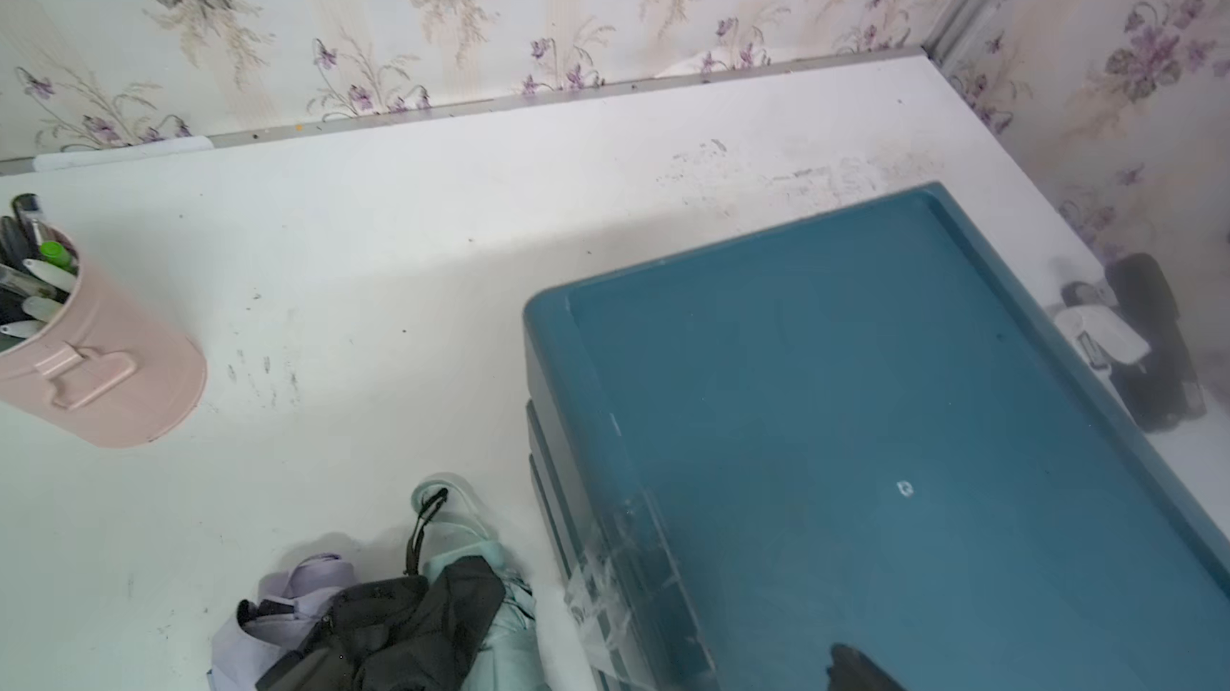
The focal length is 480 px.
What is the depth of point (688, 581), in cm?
13.2
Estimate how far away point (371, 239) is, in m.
0.441
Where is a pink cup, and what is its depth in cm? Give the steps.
Position in the image: (109, 373)
Endpoints: (45, 419), (109, 279)
Apparent size = √((109 - 45)² + (419 - 279)²) = 154 px
Actual size ≈ 8.9 cm
Distance = focal length · actual size / apparent size = 480 · 8.9 / 154 = 27.7 cm
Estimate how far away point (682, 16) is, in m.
0.553
